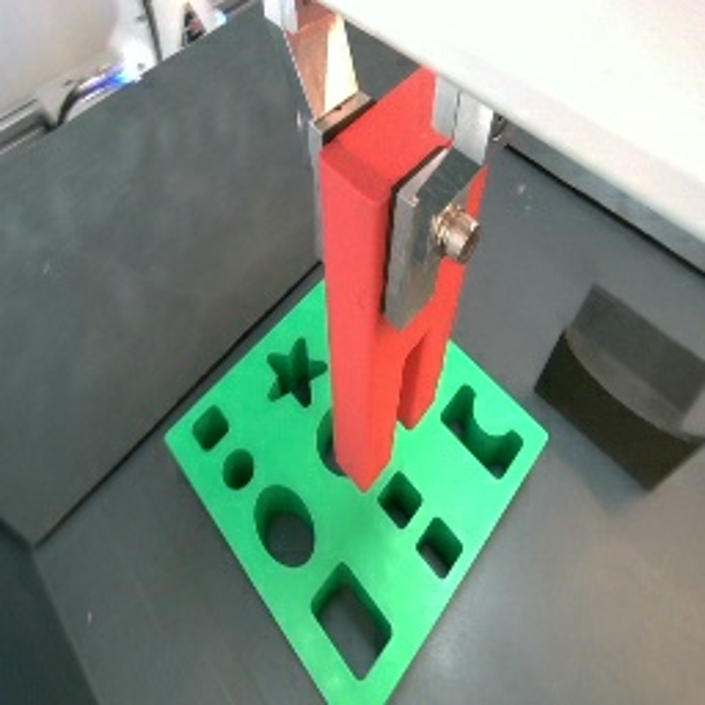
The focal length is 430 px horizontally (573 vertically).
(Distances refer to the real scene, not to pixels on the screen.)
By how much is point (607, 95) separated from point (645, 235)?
55.6 centimetres

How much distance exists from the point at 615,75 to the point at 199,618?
1.233ft

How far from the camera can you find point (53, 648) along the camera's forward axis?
0.323 m

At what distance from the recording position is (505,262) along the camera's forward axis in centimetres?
49.9

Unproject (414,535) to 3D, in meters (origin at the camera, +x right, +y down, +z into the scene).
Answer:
(0.052, 0.101, 0.322)

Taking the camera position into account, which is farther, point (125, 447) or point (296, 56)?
point (125, 447)

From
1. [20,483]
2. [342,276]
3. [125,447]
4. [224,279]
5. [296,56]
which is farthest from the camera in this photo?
[224,279]

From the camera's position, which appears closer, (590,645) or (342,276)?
(342,276)

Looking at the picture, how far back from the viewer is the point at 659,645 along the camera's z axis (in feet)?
1.083

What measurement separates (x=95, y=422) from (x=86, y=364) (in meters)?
0.041

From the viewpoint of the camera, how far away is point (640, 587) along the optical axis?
0.348 meters

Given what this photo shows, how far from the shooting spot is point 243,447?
356 millimetres

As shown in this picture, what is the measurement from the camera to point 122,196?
1.217ft

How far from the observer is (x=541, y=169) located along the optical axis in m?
0.569

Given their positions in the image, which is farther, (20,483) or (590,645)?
(20,483)

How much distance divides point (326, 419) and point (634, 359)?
307mm

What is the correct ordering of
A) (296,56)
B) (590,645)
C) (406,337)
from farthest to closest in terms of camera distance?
(590,645)
(406,337)
(296,56)

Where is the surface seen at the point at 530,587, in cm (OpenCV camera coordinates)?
(15.2, 14.3, 35.0)

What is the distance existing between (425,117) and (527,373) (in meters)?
0.350

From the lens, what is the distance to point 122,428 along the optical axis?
15.73 inches

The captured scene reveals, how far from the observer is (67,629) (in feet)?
1.134

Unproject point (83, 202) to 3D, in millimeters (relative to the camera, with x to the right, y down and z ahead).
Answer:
(-215, -95, 353)

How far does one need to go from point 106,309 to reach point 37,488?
127mm
